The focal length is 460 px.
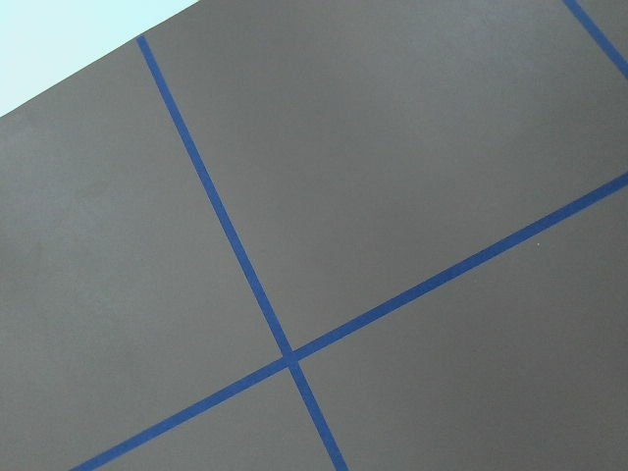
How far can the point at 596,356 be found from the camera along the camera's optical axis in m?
0.378

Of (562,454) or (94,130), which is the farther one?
(94,130)

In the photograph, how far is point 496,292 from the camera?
0.402m

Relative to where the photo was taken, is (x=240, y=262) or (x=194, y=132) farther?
(x=194, y=132)

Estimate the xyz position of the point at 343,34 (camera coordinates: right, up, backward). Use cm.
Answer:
(3.1, 21.4, -48.0)

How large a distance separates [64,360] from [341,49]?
1.396 ft

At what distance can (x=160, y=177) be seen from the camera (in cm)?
48.2

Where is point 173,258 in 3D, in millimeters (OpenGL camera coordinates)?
(-142, -21, -460)

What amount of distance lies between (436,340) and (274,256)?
16.8 centimetres

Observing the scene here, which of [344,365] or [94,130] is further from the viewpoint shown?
[94,130]

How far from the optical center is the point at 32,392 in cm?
45.5

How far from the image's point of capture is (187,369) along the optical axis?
43.4 centimetres

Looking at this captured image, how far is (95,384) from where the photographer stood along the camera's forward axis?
0.446 m

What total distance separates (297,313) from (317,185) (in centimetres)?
12.6

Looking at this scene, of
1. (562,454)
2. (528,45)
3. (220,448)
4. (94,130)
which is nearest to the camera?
(562,454)

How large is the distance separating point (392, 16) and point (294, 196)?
21.7 centimetres

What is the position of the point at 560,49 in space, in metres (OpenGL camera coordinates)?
(0.237, 0.182, -0.438)

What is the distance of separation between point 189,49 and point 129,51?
75 millimetres

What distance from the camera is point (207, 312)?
17.40 inches

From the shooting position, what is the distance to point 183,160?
1.580 feet

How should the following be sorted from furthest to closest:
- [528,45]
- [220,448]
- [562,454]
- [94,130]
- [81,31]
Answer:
[81,31] > [94,130] > [528,45] > [220,448] > [562,454]

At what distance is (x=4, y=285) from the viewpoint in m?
0.487

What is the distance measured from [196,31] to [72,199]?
23.1 cm
